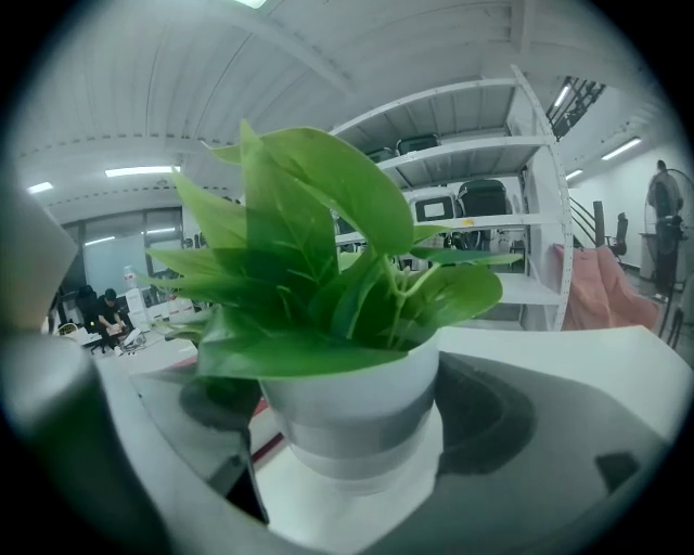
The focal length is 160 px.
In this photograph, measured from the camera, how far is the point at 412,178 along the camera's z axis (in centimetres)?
108.2

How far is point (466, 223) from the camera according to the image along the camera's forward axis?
2.244 ft

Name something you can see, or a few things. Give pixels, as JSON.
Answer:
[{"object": "white pot", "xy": [352, 417]}]

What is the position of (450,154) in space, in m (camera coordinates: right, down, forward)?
(0.564, -0.644, 0.669)

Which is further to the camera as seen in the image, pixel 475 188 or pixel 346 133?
pixel 346 133

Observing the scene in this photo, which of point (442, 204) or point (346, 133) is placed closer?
point (442, 204)

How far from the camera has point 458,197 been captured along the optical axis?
0.79 metres

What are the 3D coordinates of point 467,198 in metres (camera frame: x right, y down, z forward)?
(0.692, -0.427, 0.748)

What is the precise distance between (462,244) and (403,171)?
2015 millimetres

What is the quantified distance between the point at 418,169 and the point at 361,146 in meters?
0.61

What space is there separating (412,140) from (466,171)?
0.48 meters

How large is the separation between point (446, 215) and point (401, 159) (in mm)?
411

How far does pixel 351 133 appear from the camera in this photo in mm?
1016

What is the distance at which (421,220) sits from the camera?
0.93 m

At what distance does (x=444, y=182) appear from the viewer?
1.11 meters

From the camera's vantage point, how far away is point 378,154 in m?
0.96

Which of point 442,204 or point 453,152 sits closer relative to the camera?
point 453,152

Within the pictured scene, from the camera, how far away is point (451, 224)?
73.6cm
